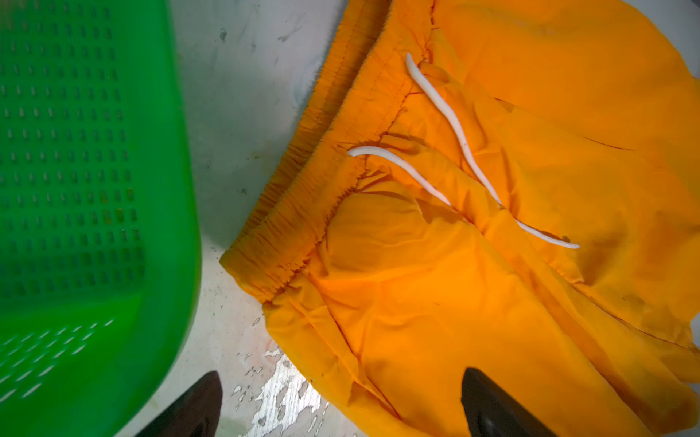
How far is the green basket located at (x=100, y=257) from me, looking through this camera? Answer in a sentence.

From the lens, the green basket is about 15 centimetres away.

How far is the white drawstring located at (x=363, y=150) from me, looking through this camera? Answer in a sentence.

From the lens, the white drawstring located at (x=363, y=150) is about 18 centimetres away.

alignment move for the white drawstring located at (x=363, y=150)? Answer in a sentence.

Centering the claw on the white drawstring located at (x=363, y=150) means moving it 2 centimetres right and 6 centimetres up.

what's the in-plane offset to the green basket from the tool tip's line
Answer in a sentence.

To aim the arm at the green basket, jog it 15 centimetres left and 1 centimetre up.

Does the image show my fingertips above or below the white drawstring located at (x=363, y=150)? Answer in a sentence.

In the image, the fingertips are below the white drawstring located at (x=363, y=150).

